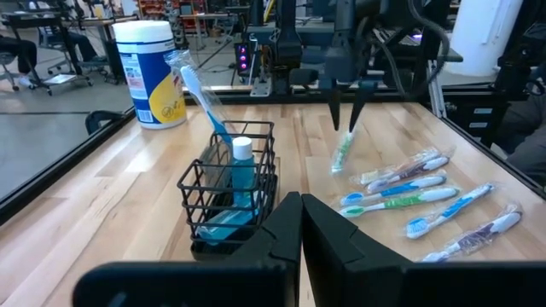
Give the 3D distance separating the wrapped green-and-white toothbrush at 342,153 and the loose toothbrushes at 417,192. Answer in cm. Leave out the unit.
14.9
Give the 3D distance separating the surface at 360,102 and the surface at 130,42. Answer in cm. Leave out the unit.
45.0
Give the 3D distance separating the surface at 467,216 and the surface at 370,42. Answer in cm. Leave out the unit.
27.2
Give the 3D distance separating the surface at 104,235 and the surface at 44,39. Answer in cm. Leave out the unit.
462.5
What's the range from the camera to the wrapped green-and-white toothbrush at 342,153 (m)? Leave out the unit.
0.515
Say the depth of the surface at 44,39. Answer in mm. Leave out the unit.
3613
